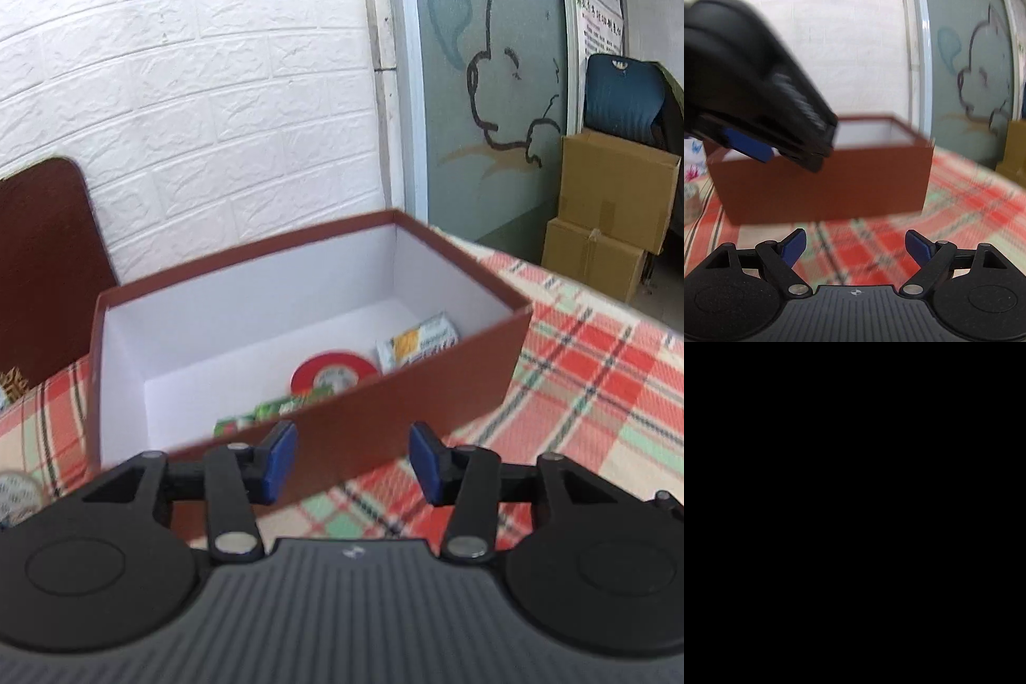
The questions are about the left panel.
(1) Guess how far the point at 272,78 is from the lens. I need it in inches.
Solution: Roughly 16.2 inches.
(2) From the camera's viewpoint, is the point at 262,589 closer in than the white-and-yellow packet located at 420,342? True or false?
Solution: True.
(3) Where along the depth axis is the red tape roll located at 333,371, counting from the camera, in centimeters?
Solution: Roughly 29.5 centimeters.
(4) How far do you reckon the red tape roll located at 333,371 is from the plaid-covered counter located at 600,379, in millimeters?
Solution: Roughly 218 millimeters.
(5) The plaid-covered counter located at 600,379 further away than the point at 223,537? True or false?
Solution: True.
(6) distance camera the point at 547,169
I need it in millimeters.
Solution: Roughly 965 millimeters.
